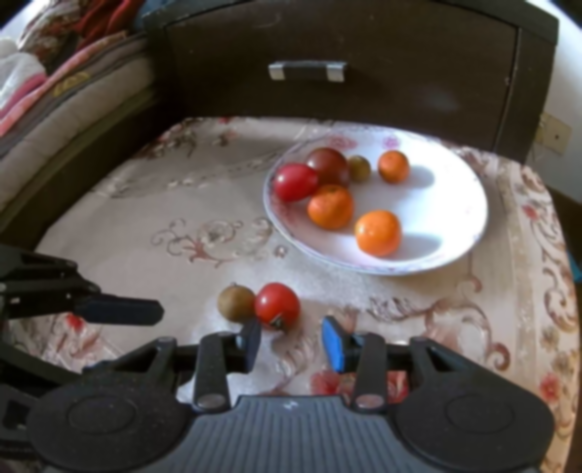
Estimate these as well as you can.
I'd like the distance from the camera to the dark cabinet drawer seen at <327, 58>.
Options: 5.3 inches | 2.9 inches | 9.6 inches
9.6 inches
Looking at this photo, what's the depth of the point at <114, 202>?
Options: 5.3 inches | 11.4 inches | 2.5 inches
11.4 inches
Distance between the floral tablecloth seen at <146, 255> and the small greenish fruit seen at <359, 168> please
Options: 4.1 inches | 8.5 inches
8.5 inches
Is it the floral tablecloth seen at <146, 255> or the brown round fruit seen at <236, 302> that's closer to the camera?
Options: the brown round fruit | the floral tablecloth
the brown round fruit
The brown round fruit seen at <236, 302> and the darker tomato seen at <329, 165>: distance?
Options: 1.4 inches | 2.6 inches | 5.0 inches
5.0 inches
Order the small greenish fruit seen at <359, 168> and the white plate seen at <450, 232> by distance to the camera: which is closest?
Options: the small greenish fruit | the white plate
the white plate
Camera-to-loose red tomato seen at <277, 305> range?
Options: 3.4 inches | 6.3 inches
6.3 inches
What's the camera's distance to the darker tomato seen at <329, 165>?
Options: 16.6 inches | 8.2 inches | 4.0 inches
8.2 inches
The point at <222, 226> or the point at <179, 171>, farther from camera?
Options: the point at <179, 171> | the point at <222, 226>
the point at <179, 171>
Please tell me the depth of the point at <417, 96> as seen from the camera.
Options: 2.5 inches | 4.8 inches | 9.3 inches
9.3 inches
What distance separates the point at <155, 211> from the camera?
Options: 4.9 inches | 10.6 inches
10.6 inches
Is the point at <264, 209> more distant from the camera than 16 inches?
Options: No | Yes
No
